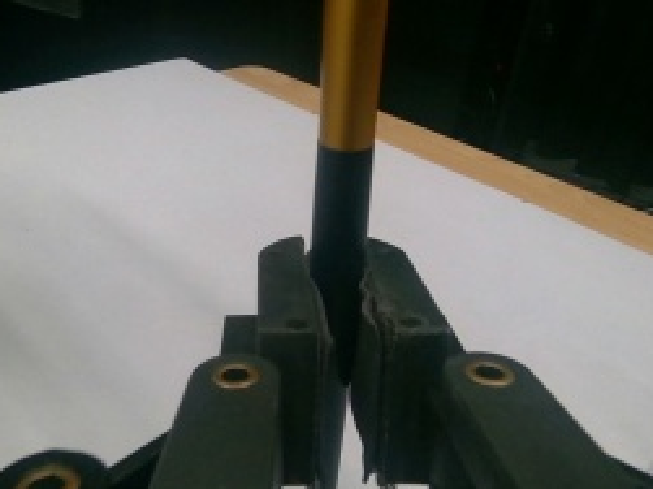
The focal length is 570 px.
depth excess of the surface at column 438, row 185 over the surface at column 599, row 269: 67mm
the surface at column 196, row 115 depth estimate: 474mm
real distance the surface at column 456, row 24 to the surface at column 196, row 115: 1185mm
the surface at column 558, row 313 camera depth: 300mm
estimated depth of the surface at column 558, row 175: 2081mm
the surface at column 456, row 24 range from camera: 1478mm
